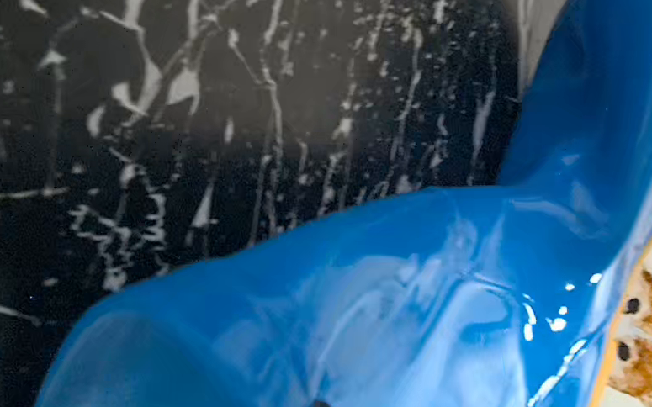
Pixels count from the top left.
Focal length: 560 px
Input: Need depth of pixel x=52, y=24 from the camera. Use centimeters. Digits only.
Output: 10.7
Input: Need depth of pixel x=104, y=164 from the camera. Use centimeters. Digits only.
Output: 12.5
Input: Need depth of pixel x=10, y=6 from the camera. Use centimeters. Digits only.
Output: 10.0
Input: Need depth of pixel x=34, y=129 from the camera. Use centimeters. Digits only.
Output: 11.1
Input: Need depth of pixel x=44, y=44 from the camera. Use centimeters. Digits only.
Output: 10.7
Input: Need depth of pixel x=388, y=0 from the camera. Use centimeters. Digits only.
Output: 18.9
